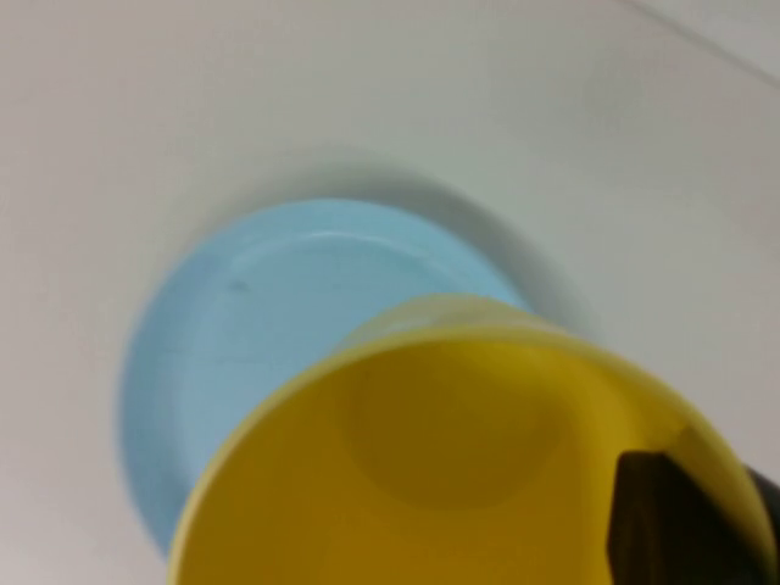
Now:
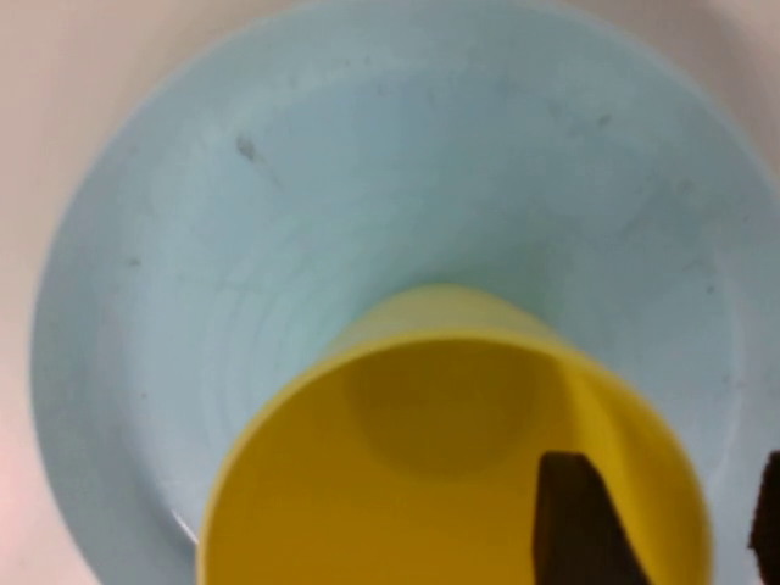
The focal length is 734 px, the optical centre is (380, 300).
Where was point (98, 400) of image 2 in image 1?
[150, 434]
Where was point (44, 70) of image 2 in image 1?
[134, 246]
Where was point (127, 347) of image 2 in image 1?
[170, 400]
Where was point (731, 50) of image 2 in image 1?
[498, 216]
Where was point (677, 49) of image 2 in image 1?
[469, 217]
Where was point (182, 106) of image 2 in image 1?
[208, 259]
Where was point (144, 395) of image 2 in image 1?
[178, 431]
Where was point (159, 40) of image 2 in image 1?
[197, 228]
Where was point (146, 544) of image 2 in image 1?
[174, 529]
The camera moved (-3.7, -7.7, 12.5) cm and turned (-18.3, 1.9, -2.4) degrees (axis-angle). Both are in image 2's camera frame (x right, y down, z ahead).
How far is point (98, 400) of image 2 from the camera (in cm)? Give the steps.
Same point in image 1: (150, 434)
Lens distortion: small
Without the rotation = (150, 434) rotated by (18.3, -1.9, 2.4) degrees = (123, 187)
Parallax in y = 187 - 400 = -213 px
Pixels from centre = 187 - 300 = -113 px
Depth = (focal length × move down - pixels from centre × move ahead) / parallax = (734 × (-7.7) - (-113) × 12.5) / (-213) = (-5651.8 - (-1412.5)) / (-213) = -4239.3 / (-213) = 19.9 cm
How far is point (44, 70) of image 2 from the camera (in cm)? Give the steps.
Same point in image 1: (134, 246)
Lens distortion: small
Without the rotation = (134, 246) rotated by (18.3, -1.9, 2.4) degrees = (93, -19)
Parallax in y = -19 - 70 = -89 px
Pixels from centre = -19 - 300 = -319 px
Depth = (focal length × move down - pixels from centre × move ahead) / parallax = (734 × (-7.7) - (-319) × 12.5) / (-89) = (-5651.8 - (-3987.5)) / (-89) = -1664.3 / (-89) = 18.7 cm
